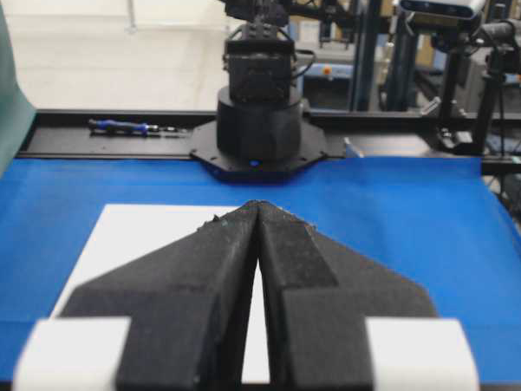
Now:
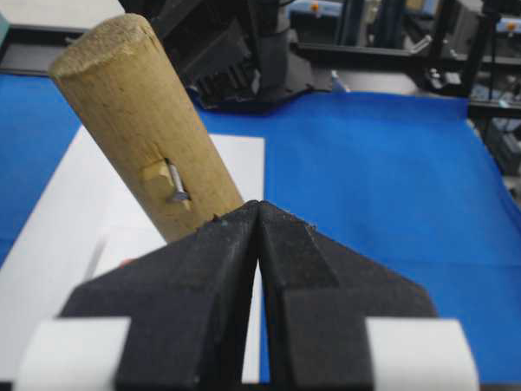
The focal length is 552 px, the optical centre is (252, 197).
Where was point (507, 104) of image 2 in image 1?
[520, 160]
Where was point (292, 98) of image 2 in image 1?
[306, 166]
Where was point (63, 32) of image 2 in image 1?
[88, 114]
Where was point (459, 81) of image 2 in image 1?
[470, 140]
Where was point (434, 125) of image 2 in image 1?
[449, 185]
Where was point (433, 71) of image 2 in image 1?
[444, 131]
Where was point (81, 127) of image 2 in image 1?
[107, 204]
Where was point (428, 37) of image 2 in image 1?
[437, 99]
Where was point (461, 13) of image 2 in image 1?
[471, 68]
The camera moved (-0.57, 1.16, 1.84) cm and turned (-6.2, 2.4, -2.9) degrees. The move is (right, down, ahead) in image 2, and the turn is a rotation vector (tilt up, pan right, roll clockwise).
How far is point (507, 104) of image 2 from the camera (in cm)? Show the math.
Match in image 1: (520, 160)
Lens distortion: small
Corrected for the turn = (520, 160) rotated by (6.2, -2.4, 2.9) degrees = (498, 114)
Shift in y = 114 - 104 = 10 px
Pixels from centre = 114 - 197 = -83 px
Depth = (focal length × move down - pixels from centre × move ahead) / shift = (552 × 1.16 - (-83) × 1.84) / 10 = (640.32 - (-152.72)) / 10 = 793.04 / 10 = 79.3 cm
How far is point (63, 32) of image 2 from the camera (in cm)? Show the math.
Match in image 1: (88, 114)
Lens distortion: small
Corrected for the turn = (88, 114) rotated by (6.2, -2.4, 2.9) degrees = (64, 41)
Shift in y = 41 - 32 = 9 px, too small to triangulate
Estimated depth ≈ 91.0 cm
